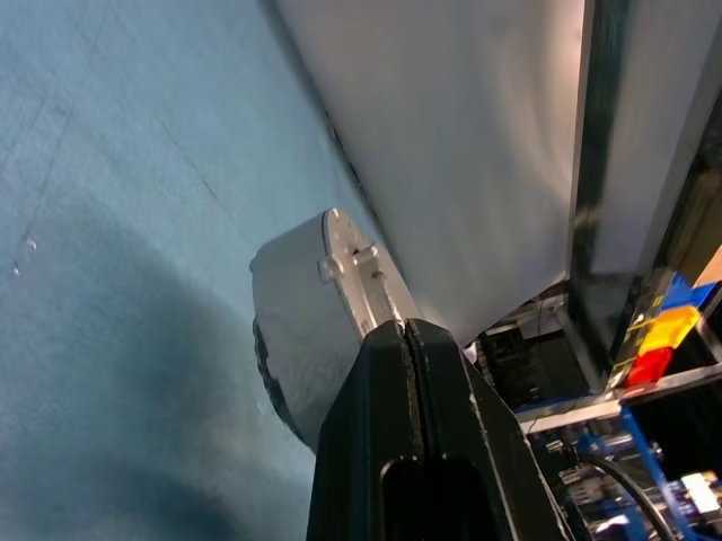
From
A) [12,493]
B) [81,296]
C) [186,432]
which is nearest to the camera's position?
[12,493]

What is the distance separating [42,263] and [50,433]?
0.042m

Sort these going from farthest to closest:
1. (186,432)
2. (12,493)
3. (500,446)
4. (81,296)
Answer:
1. (186,432)
2. (81,296)
3. (12,493)
4. (500,446)

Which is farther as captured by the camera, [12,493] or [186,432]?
[186,432]

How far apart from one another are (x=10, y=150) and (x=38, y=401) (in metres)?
0.064

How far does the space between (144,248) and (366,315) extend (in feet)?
0.303

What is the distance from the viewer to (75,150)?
13.1 cm

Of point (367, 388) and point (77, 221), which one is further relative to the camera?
point (77, 221)

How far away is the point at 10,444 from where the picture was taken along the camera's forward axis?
0.315 ft

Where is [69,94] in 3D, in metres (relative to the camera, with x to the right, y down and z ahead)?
(-0.089, -0.055, 0.133)

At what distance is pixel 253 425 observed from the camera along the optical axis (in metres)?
0.192

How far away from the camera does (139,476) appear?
0.127 meters

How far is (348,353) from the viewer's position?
95 mm

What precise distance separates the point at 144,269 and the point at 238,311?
0.061m

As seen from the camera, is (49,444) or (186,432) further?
(186,432)

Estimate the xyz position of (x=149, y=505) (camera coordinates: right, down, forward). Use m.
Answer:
(-0.062, 0.068, 0.129)

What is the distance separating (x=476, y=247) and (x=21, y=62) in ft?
2.488

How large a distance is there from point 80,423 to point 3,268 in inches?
1.67

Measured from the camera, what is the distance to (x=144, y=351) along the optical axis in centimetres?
14.1

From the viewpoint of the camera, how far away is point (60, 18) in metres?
0.137

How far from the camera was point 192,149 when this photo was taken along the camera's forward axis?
0.199 m

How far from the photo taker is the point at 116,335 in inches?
5.15

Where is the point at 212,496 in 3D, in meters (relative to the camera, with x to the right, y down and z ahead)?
(-0.054, 0.080, 0.158)
